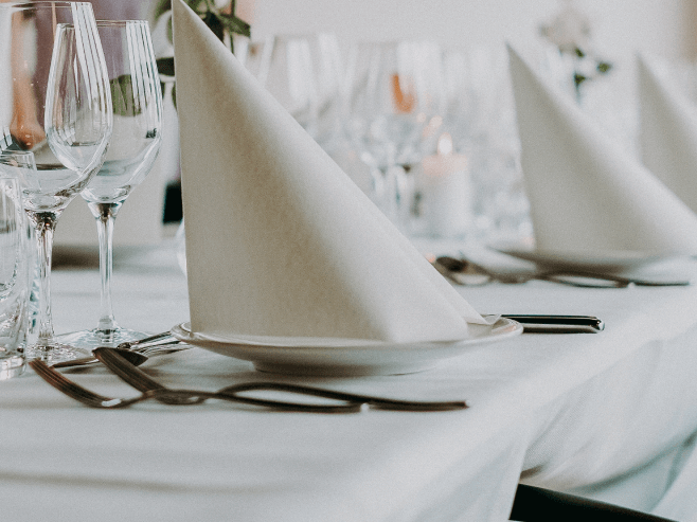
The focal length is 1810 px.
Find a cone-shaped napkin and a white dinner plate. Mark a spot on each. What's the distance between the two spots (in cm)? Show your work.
Cone-shaped napkin: pixel (288, 221), depth ≈ 105.8 cm
White dinner plate: pixel (349, 352), depth ≈ 102.0 cm
Gap in the image plane ≈ 7.9 cm
Depth gap = 105.8 − 102.0 = 3.8 cm
Total distance = √(gap in the image plane² + depth gap²) = √(7.9² + 3.8²) = 8.8 cm
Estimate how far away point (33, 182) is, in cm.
113.6
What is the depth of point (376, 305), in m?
1.036
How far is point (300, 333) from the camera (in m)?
1.041
